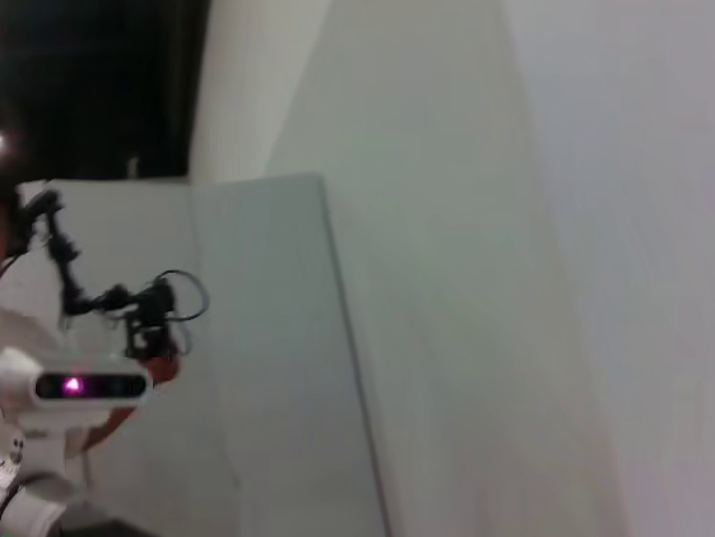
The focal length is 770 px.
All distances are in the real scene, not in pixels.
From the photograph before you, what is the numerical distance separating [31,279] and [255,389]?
65.5 centimetres

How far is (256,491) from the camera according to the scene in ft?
7.009

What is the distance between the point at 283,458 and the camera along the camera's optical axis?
85.02 inches

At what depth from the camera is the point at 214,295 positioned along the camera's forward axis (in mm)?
2160

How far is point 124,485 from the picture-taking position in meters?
2.077

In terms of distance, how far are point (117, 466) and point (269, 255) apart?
0.699 meters

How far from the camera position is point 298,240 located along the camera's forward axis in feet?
7.290

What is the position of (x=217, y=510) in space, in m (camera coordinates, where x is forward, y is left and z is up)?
(2.116, 0.383, -0.663)

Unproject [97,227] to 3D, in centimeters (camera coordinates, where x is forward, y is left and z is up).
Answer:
(208.8, 69.8, 10.9)

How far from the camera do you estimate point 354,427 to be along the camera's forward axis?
7.211ft

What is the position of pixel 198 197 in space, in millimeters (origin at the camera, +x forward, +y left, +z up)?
(2180, 449, 201)

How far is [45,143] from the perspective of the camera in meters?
6.192

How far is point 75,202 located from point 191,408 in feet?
2.097

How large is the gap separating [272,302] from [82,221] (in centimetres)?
55.3

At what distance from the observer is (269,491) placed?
2.143 m

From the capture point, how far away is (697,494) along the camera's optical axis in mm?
723

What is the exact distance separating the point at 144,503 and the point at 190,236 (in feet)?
2.394

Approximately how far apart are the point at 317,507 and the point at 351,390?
0.333 m
